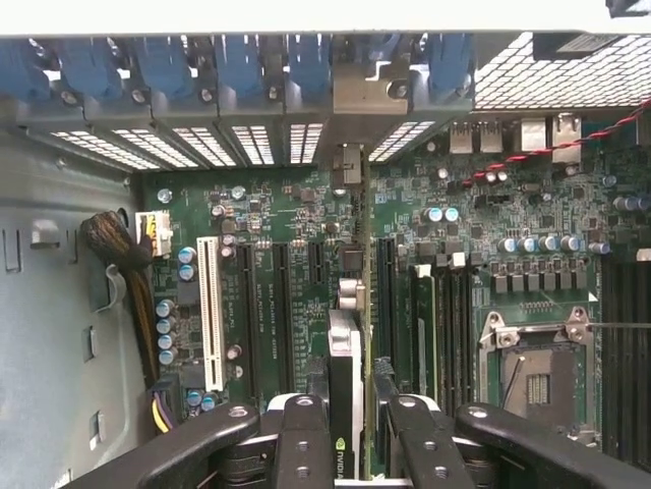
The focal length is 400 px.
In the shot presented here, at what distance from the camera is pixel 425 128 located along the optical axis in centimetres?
15.4

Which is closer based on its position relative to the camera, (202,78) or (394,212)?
(202,78)

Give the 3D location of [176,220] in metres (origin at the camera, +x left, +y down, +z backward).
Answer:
(0.085, -0.017, -0.230)

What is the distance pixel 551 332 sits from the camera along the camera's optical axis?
0.249 metres

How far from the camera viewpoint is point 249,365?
0.231 meters

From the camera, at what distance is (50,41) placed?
109 mm

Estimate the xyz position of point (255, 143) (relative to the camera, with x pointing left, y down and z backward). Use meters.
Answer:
(0.028, -0.044, -0.165)

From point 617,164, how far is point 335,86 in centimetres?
22.1

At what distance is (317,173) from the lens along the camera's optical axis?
236 millimetres

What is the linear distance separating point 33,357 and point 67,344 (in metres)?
0.021

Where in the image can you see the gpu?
(346, 357)

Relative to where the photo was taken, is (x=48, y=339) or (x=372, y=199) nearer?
(x=48, y=339)

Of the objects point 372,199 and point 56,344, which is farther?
point 372,199

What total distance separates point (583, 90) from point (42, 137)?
8.74 inches

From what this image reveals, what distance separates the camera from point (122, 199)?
0.701 ft

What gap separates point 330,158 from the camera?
20.6 cm

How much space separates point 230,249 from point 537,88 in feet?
0.558

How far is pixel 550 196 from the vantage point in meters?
0.238
